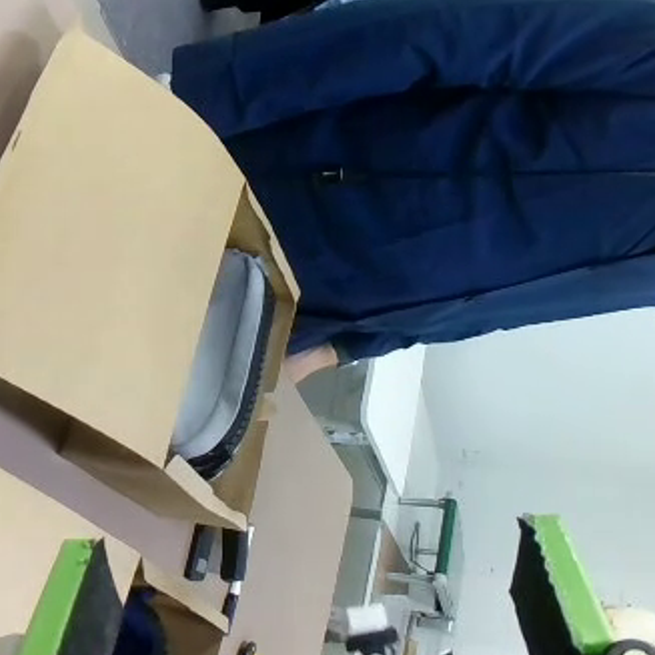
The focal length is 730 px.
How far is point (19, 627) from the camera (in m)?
0.346
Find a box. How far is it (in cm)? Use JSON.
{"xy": [115, 205], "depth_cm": 43.2}
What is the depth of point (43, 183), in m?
0.391
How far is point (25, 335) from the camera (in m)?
0.378
